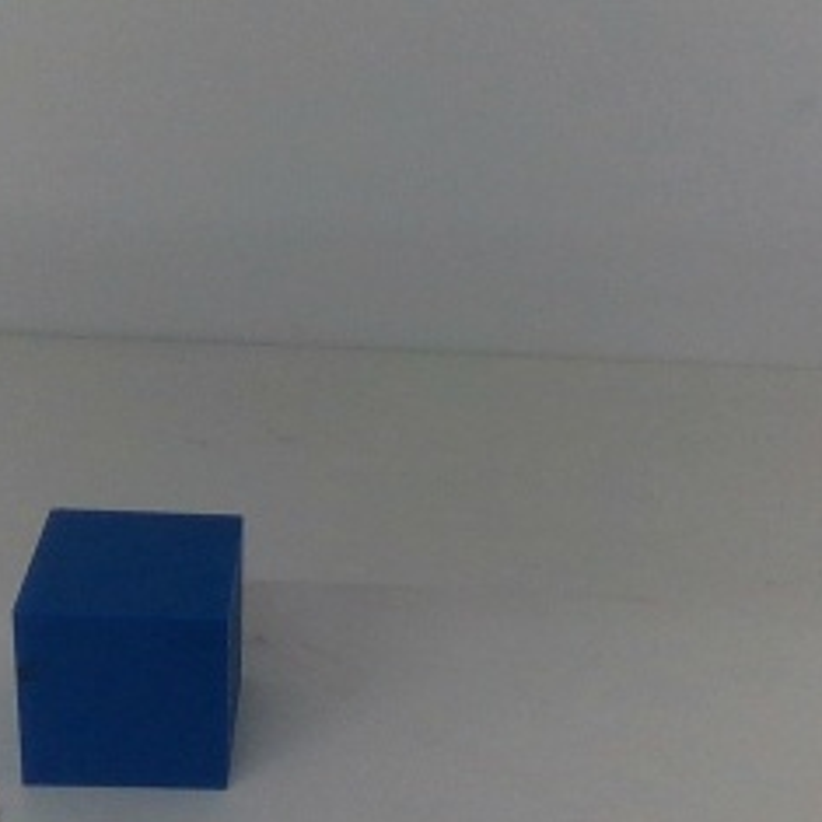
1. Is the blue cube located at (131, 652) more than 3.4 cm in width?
Yes.
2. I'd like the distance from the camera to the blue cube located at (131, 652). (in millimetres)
374 mm.
